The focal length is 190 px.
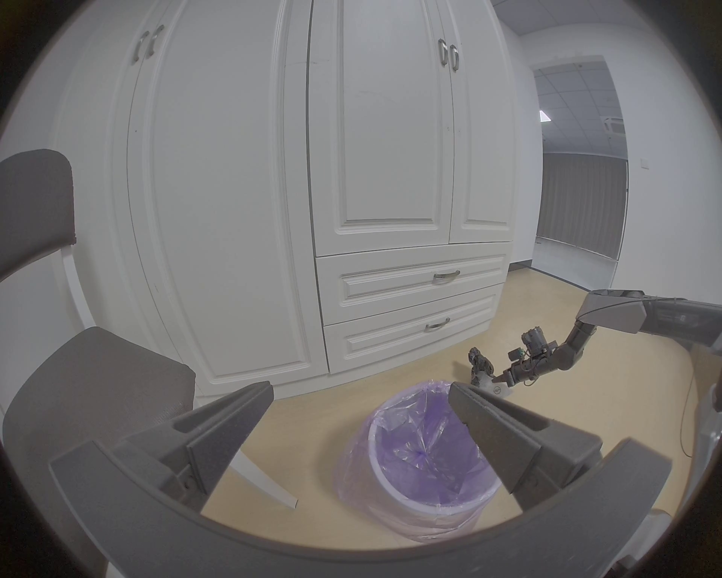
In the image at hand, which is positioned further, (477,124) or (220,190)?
(477,124)

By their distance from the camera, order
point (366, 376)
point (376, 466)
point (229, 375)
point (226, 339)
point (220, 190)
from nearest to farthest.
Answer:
1. point (376, 466)
2. point (220, 190)
3. point (226, 339)
4. point (229, 375)
5. point (366, 376)

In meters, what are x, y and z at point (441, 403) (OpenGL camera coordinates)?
(0.160, -0.223, -0.333)

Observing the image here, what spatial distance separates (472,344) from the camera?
0.784 m

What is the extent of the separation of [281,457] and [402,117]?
902mm

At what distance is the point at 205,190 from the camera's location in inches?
11.43

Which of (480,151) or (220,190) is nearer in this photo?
(220,190)

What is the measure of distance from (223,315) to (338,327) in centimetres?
29.3

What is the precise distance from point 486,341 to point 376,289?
2.132 ft

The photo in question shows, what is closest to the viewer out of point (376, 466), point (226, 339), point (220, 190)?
point (376, 466)

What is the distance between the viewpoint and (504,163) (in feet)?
1.706

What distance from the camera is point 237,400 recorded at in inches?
2.54

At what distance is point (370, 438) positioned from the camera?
0.830 ft

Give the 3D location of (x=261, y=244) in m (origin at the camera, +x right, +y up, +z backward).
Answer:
(-0.206, 0.094, -0.373)

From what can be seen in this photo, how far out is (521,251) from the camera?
5.352 ft

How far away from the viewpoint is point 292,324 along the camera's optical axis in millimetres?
468

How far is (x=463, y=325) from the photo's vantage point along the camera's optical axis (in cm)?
74.6

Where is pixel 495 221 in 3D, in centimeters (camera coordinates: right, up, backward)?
(49.3, 24.7, -60.1)

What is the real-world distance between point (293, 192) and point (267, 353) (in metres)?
0.397

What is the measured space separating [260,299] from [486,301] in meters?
0.842

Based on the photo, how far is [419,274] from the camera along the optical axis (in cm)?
55.1

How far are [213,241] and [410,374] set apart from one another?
70.9cm

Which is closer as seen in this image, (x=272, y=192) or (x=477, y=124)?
(x=272, y=192)
